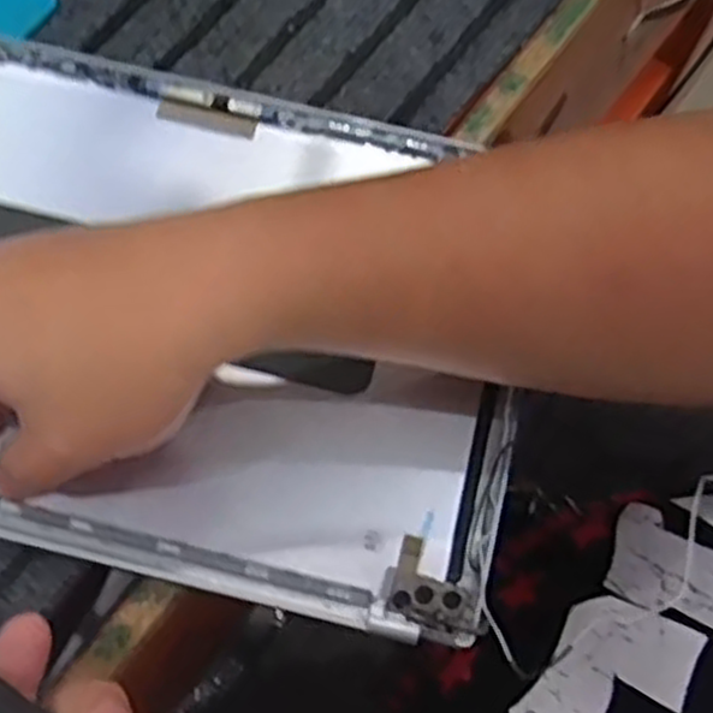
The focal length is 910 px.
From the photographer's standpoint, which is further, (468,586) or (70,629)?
(70,629)

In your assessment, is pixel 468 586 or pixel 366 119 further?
pixel 366 119

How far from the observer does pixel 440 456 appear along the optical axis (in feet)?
1.241

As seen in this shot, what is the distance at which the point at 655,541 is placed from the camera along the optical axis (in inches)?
15.11

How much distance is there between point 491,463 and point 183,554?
0.435 ft

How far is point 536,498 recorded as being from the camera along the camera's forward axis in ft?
1.829

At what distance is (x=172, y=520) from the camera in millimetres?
361

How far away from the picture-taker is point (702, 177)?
28.7 centimetres

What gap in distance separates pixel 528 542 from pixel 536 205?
0.755ft

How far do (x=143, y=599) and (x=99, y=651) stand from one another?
0.026m

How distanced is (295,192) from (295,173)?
12.8 centimetres

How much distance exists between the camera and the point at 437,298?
0.961 ft

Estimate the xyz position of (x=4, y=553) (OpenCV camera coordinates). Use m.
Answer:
(-0.141, 0.079, 0.351)

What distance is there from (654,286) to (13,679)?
0.248 metres

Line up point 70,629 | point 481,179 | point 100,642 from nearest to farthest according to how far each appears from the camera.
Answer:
point 481,179 < point 100,642 < point 70,629

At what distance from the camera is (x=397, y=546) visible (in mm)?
364

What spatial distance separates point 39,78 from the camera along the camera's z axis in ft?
1.422

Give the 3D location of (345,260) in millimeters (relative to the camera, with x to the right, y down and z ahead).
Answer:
(-4, -29, 287)

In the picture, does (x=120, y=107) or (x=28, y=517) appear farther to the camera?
(x=120, y=107)

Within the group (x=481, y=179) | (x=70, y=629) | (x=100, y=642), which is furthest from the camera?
(x=70, y=629)

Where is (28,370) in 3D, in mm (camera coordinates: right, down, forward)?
(-108, 5, 294)

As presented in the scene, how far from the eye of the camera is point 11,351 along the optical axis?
0.292 metres

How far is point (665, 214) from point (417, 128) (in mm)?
173
